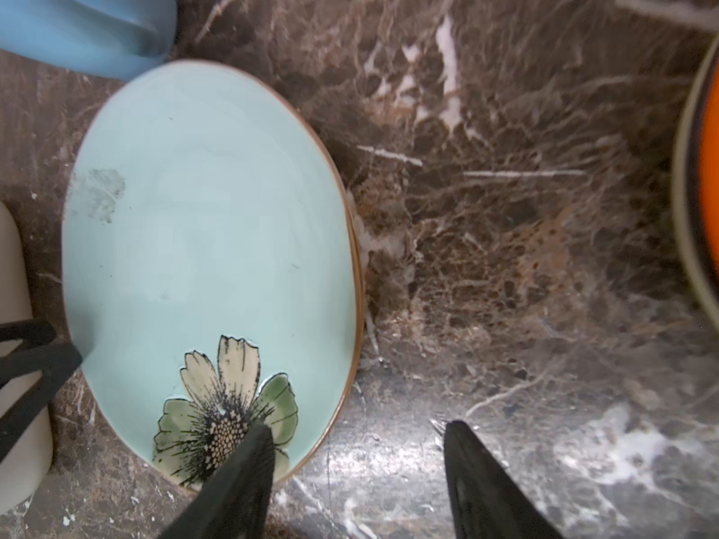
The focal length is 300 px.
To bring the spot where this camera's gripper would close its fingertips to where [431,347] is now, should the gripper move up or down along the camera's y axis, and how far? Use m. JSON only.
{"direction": "up", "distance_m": 0.019}

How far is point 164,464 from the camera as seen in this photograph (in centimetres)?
16.7

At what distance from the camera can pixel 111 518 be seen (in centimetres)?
22.9

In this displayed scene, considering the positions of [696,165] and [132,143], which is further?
[132,143]

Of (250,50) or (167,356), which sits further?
(167,356)

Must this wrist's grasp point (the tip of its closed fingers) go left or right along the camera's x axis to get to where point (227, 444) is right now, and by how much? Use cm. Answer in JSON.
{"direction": "left", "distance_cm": 6.9}

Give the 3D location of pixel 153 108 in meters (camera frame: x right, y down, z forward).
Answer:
(-0.105, -0.077, 0.154)

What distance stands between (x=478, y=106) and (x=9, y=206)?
35.7 cm

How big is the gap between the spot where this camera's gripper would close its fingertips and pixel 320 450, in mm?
72

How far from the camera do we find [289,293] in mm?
142

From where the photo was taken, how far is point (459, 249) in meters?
0.120

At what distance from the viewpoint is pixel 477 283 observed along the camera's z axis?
11.9 centimetres

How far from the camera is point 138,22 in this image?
14.5 cm

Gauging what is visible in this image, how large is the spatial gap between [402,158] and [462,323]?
0.068 m

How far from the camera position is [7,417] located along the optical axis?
0.153 metres

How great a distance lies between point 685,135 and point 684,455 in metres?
0.096

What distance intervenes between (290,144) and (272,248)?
0.046 metres

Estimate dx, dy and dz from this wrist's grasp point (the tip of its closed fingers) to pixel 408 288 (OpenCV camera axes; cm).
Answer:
(2.2, -4.2, 3.5)

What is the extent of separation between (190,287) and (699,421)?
219 millimetres

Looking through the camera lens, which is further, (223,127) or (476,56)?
(223,127)

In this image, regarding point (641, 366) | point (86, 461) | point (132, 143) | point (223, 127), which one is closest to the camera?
point (641, 366)

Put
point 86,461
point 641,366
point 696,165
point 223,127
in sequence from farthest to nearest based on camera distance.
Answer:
1. point 86,461
2. point 223,127
3. point 641,366
4. point 696,165

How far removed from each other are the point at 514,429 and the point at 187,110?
0.198 meters

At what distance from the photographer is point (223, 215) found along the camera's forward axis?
155 mm

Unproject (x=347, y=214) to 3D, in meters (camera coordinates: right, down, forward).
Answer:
(-0.005, -0.019, 0.111)

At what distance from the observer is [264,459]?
0.087 metres

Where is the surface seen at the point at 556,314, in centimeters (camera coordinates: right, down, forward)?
(7.2, 1.5, 11.0)
